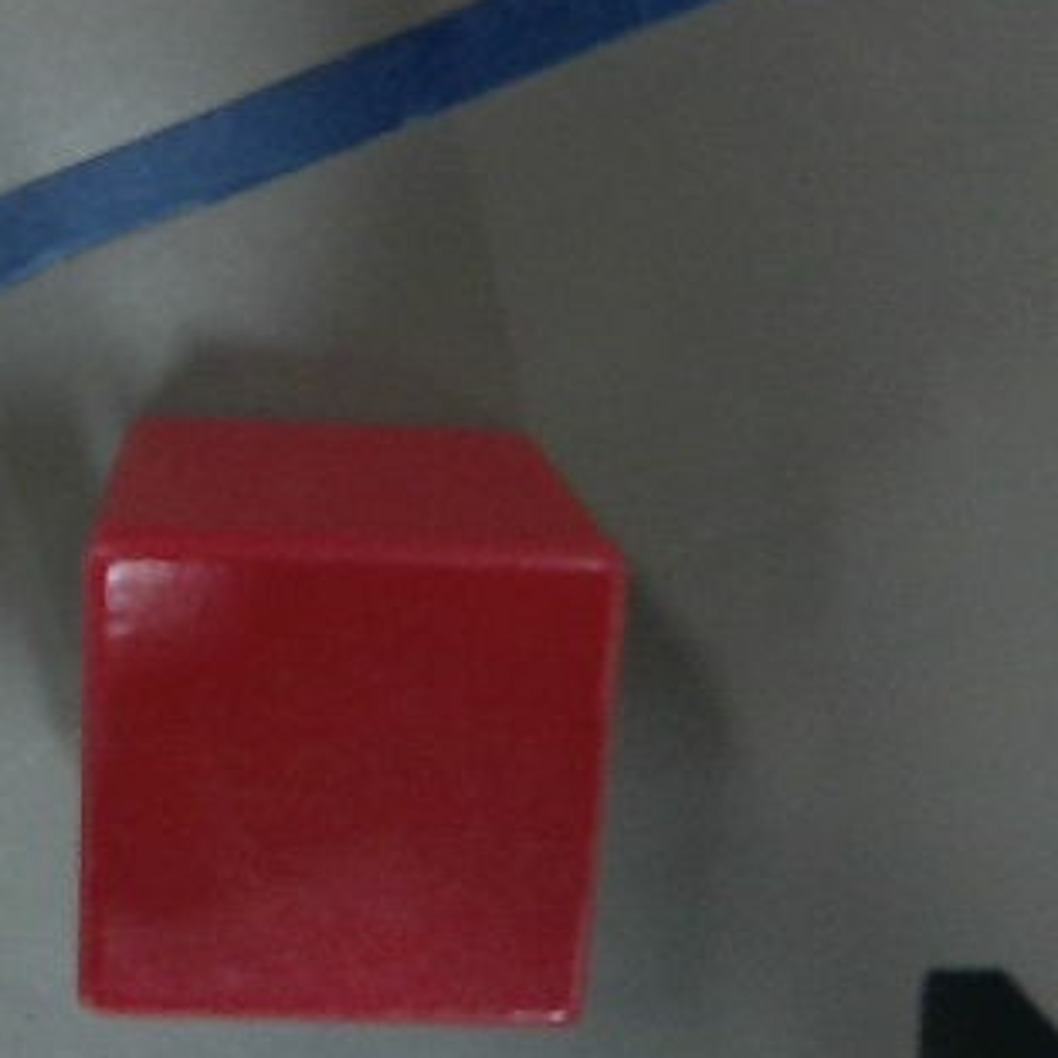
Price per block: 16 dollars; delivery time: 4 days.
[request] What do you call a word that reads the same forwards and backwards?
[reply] A palindrome
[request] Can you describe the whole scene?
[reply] A glossy red block sits on a plain grey surface, with soft shadows around it. A blue strip crosses the upper left at an angle, and a dark shape pokes into the bottom right corner.
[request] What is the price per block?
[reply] Each block costs 16 dollars.
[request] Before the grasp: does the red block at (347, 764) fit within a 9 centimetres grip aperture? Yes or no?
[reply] Yes
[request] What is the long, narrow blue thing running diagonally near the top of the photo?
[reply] It looks like a strip of blue tape stuck to the surface.
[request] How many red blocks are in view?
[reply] Just one
